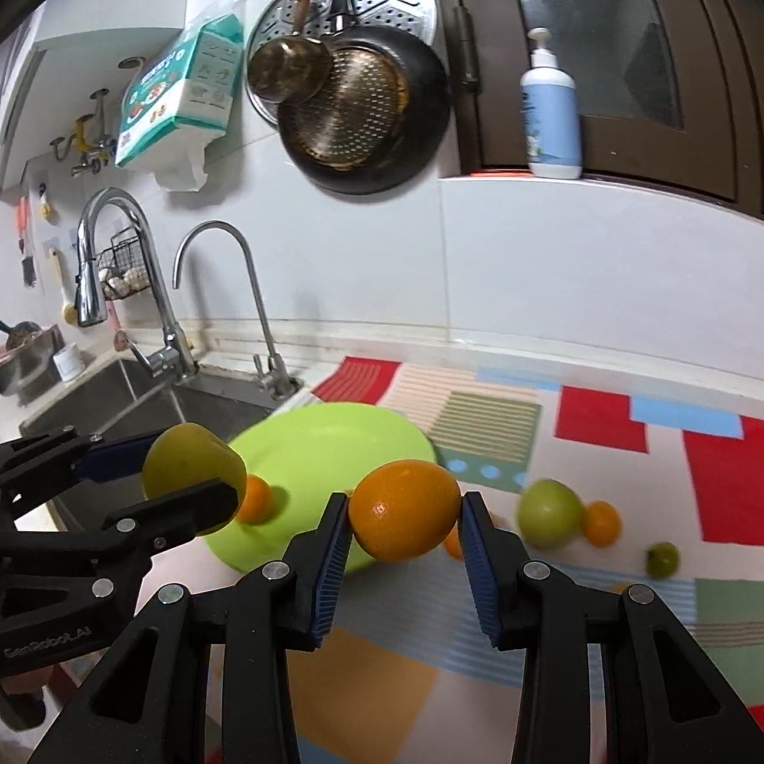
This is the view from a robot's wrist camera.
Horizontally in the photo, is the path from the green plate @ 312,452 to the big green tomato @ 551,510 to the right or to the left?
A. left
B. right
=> B
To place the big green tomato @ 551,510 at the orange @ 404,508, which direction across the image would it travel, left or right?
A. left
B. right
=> A
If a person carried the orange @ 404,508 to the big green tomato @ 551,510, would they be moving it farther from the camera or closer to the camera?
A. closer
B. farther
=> B
